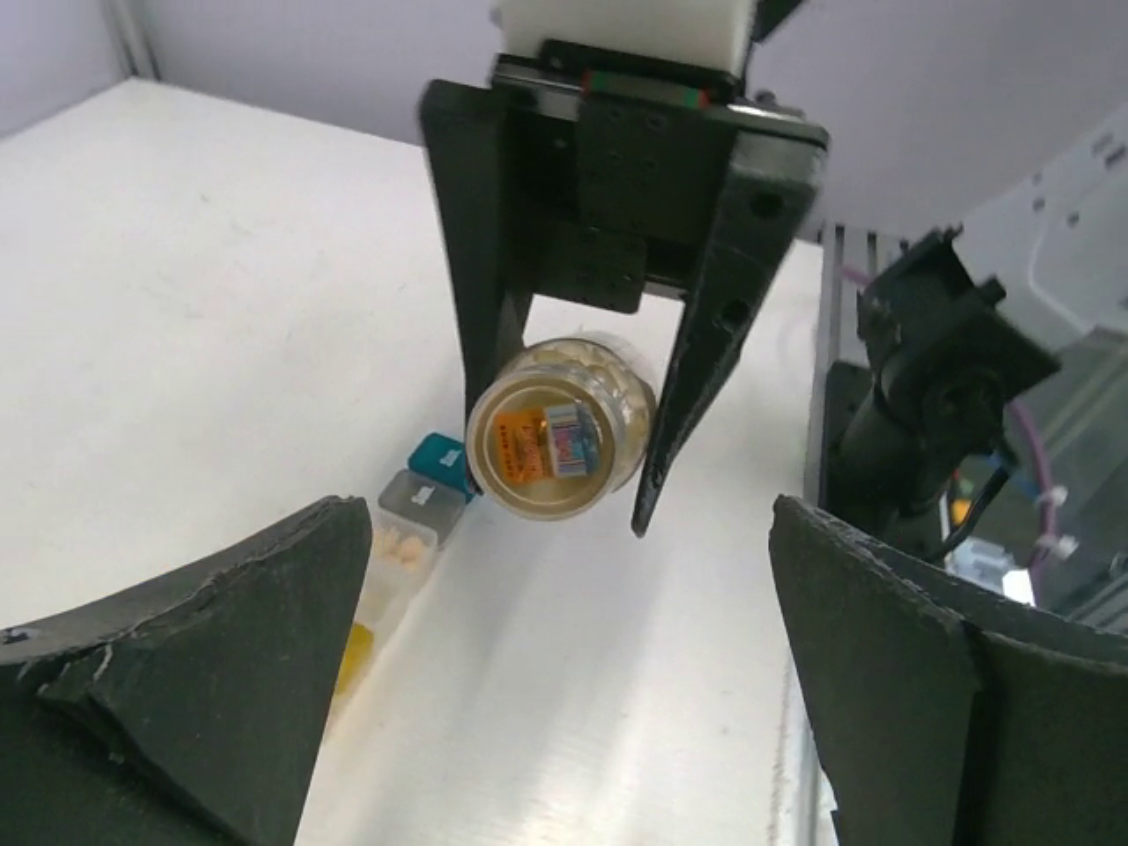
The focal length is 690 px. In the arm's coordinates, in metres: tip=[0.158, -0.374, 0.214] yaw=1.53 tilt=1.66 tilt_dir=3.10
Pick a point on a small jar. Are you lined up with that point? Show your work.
Small jar: pixel (557, 432)
Where the gripper would land if it went straight down: (532, 800)
Offset right in the image ≈ -0.002 m
Offset up in the image ≈ 0.031 m
Image right, in the arm's axes = (cos(yaw), sin(yaw)) = (cos(1.53), sin(1.53)) = (0.041, 0.999)
Image up, in the arm's axes = (-sin(yaw), cos(yaw)) = (-0.999, 0.041)
Move = offset right · image right + offset up · image up = -0.002 · (0.041, 0.999) + 0.031 · (-0.999, 0.041) = (-0.031, -0.001) m
Target = tip + move = (0.158, -0.374) + (-0.031, -0.001) = (0.127, -0.375) m
Distance to move = √((-0.031)² + (-0.001)²) = 0.031 m
Lined up (within 0.02 m)? 0.031 ≥ 0.02, so no
